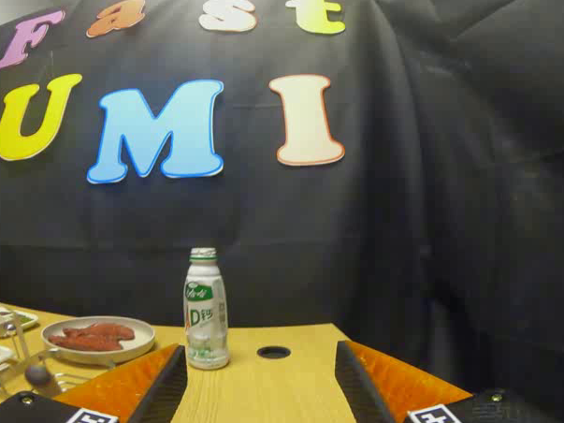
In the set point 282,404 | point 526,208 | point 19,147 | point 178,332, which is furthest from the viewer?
point 19,147

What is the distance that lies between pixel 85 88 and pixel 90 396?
913 millimetres

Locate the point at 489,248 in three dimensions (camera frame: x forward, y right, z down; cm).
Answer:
(48.3, 39.6, 7.3)

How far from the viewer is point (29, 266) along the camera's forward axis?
0.558 metres

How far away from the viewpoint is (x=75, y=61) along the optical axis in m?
0.690

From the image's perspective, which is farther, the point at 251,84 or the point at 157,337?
the point at 251,84

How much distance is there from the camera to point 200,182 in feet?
2.181

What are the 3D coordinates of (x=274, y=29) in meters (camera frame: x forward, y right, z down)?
(0.789, -0.014, -0.645)

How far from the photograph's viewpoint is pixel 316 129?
72.4 cm

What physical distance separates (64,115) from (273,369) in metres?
0.859

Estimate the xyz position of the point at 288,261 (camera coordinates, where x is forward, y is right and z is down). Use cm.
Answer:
(65.1, 1.5, 12.3)

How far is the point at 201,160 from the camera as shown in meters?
0.677

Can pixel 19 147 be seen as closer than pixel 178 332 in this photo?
No

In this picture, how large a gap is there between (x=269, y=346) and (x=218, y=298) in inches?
5.64

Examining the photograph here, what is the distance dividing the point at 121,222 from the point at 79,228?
11.2cm

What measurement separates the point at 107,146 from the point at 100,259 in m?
0.316

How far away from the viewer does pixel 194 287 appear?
14.44 inches

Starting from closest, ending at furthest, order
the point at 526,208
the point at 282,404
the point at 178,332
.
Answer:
1. the point at 282,404
2. the point at 526,208
3. the point at 178,332

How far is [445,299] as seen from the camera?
1.920 ft

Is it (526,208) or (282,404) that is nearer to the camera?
(282,404)

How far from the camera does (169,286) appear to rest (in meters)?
0.607

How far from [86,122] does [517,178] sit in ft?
3.230

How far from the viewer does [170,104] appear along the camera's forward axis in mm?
696
